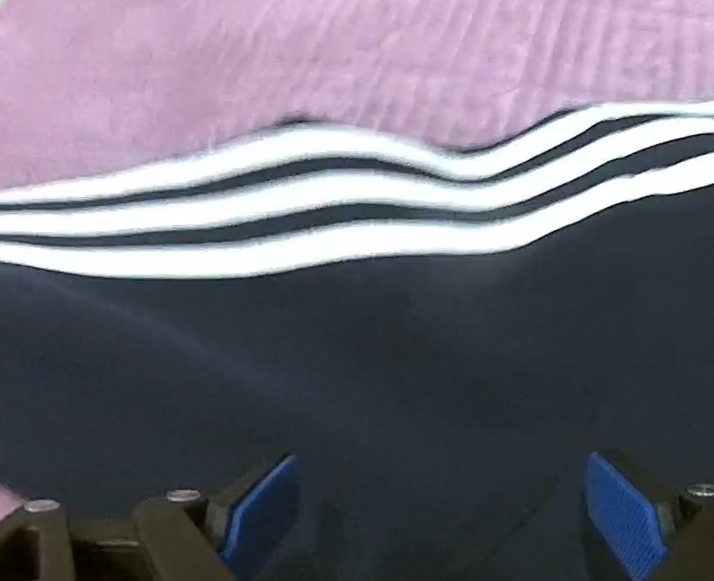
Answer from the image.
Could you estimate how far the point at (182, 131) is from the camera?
~30.3 centimetres.
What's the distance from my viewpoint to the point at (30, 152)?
~34.2 centimetres.
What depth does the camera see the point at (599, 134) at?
~23.4 centimetres.
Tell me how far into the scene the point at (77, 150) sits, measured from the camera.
~32.4 centimetres.
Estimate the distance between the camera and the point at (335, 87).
~29.4 centimetres.
